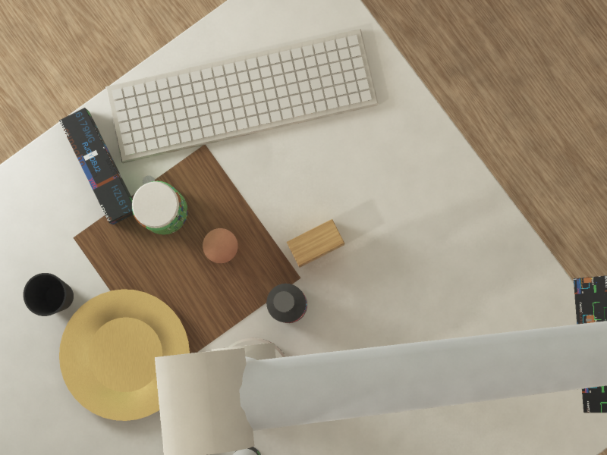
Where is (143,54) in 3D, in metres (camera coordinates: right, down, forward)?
(-0.380, -0.412, 3.035)

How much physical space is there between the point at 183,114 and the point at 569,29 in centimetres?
126.1

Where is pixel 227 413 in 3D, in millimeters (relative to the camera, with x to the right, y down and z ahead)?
(-77, 188, 1291)

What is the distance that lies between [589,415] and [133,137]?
870mm

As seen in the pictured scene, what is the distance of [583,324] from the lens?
4.771 ft

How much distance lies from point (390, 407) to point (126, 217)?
85.4 cm

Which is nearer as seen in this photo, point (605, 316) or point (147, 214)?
point (605, 316)

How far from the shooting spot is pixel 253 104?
210.6cm

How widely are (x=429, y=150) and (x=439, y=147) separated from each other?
0.017 meters

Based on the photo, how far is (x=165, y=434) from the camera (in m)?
1.306

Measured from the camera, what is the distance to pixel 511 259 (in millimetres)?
2089

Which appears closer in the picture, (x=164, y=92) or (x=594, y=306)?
(x=594, y=306)

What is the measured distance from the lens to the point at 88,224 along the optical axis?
2.110m

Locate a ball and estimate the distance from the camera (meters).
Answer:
(220, 246), 2.044 meters

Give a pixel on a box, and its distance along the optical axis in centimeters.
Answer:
(98,165), 207.5 centimeters

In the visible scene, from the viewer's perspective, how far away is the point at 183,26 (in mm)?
3038

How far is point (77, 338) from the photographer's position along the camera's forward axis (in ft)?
6.834

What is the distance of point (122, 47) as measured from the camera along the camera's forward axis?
3.038 metres

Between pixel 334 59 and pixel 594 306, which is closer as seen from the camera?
pixel 594 306
